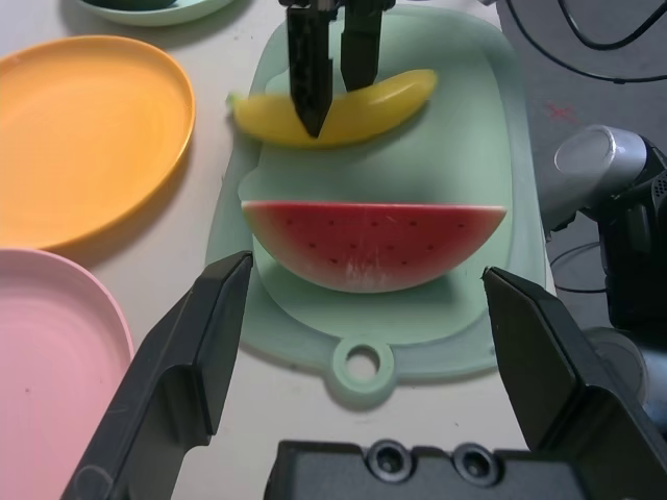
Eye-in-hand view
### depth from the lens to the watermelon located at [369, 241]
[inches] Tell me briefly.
Somewhere near 8.0 inches.

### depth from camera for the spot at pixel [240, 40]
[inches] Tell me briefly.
It's about 14.4 inches away.

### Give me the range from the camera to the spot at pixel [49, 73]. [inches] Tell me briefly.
I'd say 13.4 inches.

